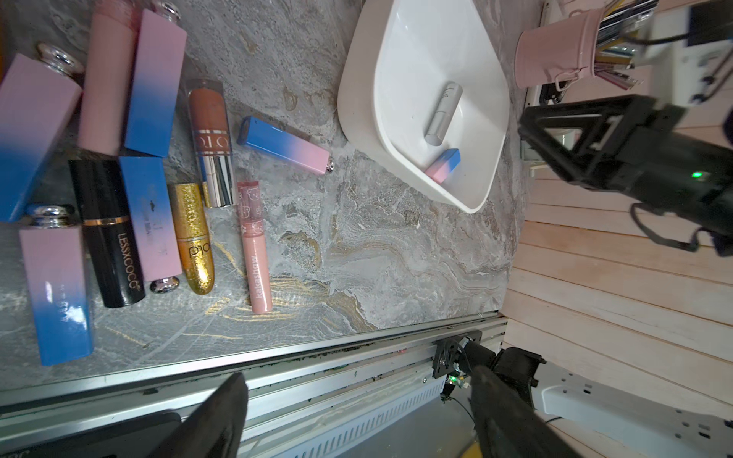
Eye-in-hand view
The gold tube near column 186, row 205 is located fifteen centimetres from the end effector's fingertips.
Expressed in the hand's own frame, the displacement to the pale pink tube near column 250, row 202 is eight centimetres to the left, two centimetres up and twelve centimetres forward.
